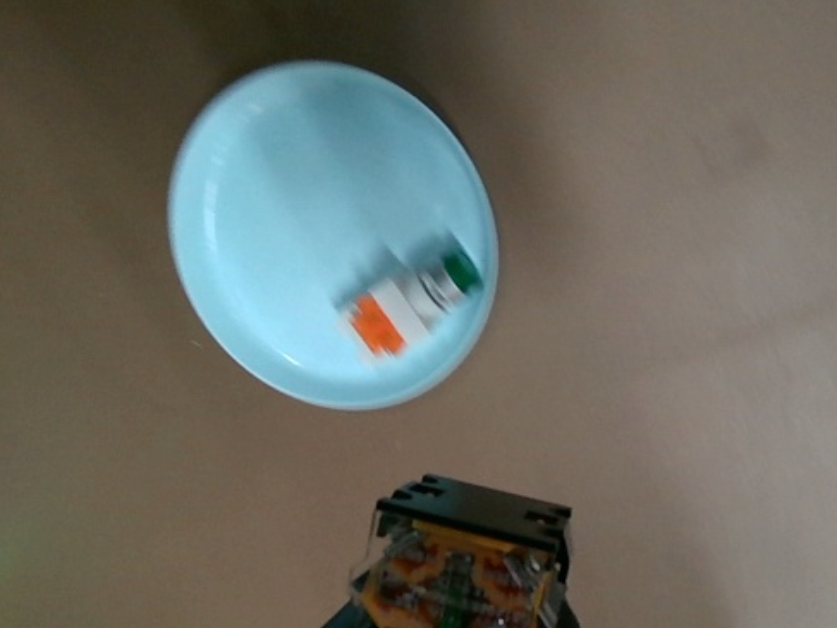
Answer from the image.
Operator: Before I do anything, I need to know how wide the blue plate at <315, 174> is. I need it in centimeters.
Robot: 19.0 cm
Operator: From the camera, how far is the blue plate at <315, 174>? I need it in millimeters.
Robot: 362 mm
